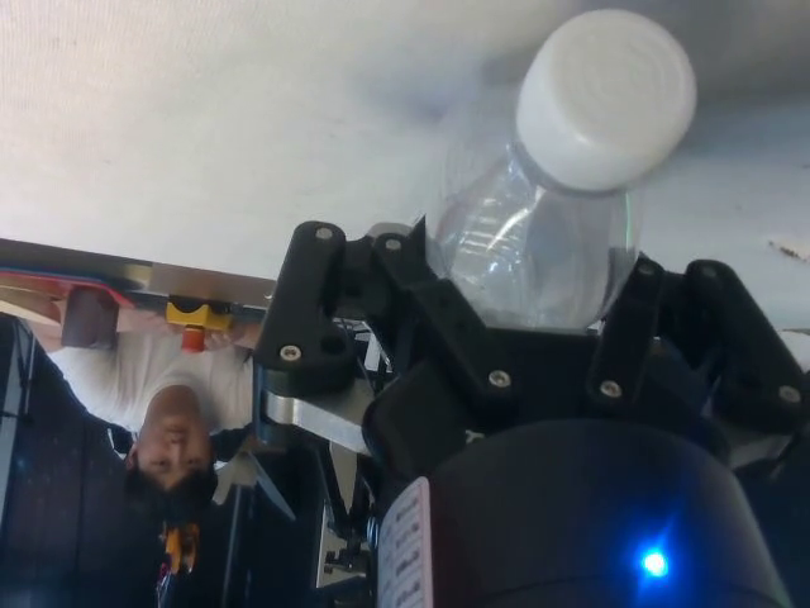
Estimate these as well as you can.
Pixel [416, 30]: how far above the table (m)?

0.000

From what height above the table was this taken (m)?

0.092

